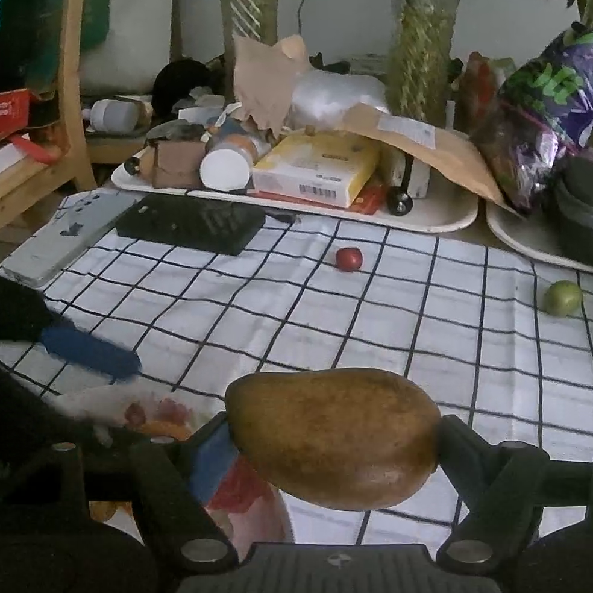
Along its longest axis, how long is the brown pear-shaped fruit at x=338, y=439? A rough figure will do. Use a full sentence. The maximum extent of the brown pear-shaped fruit at x=338, y=439 is roughly 6 centimeters.
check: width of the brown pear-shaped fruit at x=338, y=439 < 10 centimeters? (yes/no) yes
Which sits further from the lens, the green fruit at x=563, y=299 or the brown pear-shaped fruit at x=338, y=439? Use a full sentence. Out of the brown pear-shaped fruit at x=338, y=439 and the green fruit at x=563, y=299, the one further from the camera is the green fruit.
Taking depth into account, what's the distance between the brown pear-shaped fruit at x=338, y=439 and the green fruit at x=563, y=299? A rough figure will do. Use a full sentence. The brown pear-shaped fruit at x=338, y=439 and the green fruit at x=563, y=299 are 27 centimeters apart.
